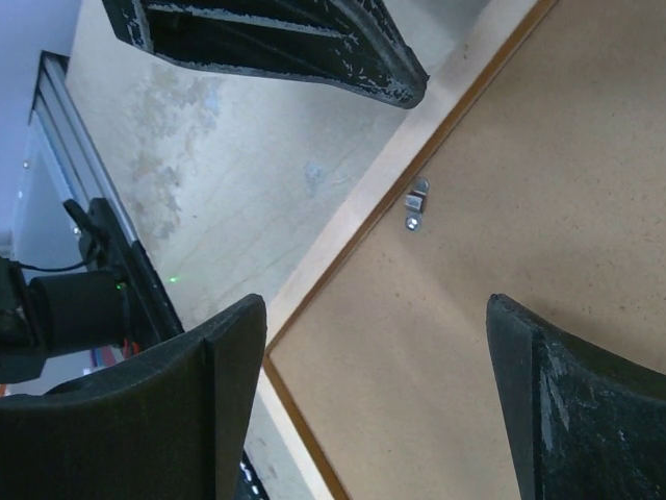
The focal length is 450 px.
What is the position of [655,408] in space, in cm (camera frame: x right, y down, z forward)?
(4.2, 2.1, 5.4)

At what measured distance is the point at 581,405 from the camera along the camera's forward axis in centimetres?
7.5

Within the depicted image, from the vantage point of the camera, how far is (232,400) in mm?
118

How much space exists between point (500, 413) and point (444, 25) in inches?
6.07

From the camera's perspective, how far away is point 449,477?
0.182m

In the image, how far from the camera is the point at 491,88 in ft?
0.517

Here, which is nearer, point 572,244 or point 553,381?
point 553,381

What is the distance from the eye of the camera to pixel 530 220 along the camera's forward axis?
15.1 centimetres

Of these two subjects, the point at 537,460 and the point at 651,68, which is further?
the point at 651,68

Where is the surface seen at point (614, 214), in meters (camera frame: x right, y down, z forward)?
(0.088, -0.011, 0.132)

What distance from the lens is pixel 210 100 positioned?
303mm

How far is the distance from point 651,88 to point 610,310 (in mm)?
68

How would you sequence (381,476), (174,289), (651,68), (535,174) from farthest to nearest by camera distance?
(174,289) → (381,476) → (535,174) → (651,68)

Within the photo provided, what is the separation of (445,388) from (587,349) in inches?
3.81

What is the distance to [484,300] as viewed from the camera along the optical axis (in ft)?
0.542

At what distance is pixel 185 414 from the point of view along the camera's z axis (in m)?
0.090

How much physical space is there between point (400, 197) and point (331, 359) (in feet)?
0.296

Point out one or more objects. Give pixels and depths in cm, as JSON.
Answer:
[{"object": "backing board", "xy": [608, 177], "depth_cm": 13.2}, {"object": "small metal clip", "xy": [415, 203], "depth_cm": 18.1}]
